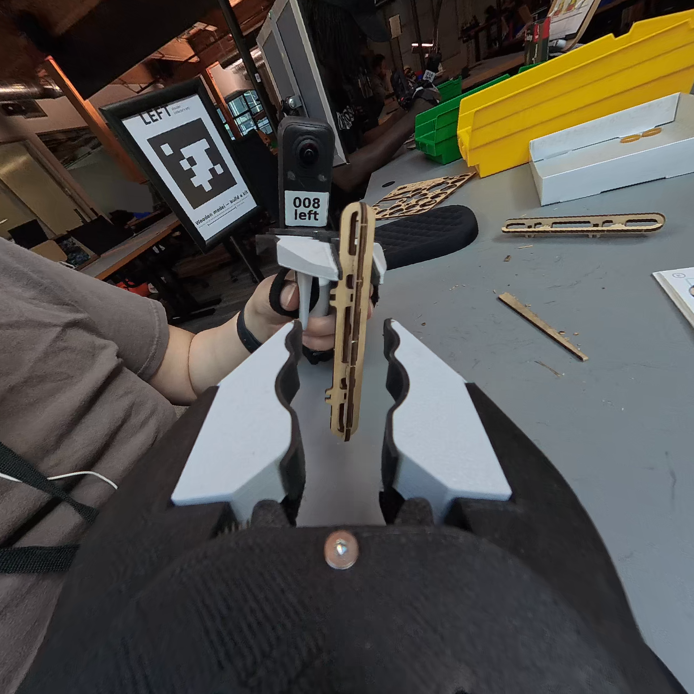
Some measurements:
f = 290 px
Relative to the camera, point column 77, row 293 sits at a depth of 28.8cm.
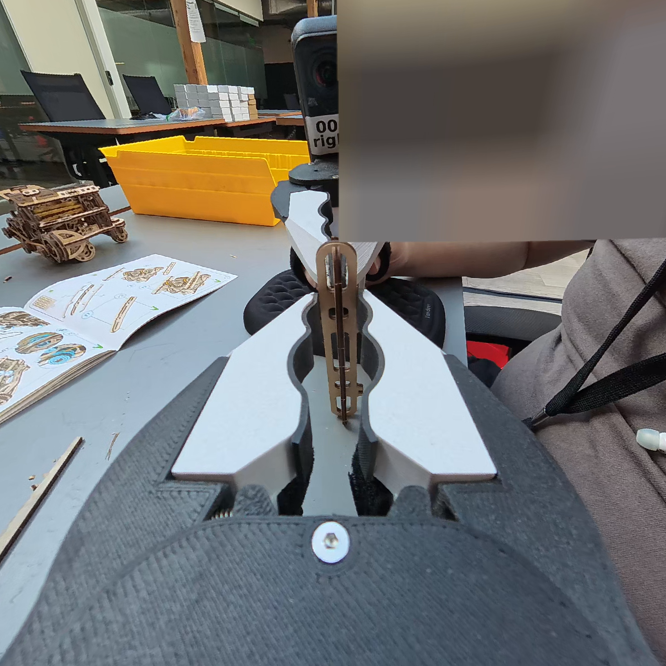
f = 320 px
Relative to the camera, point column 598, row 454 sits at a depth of 20.9cm.
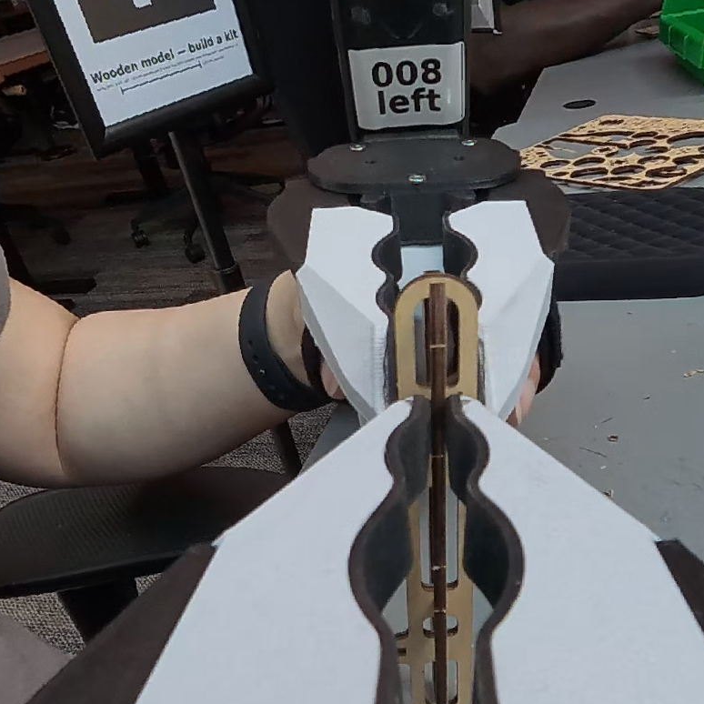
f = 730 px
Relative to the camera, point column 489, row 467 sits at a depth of 10.7cm.
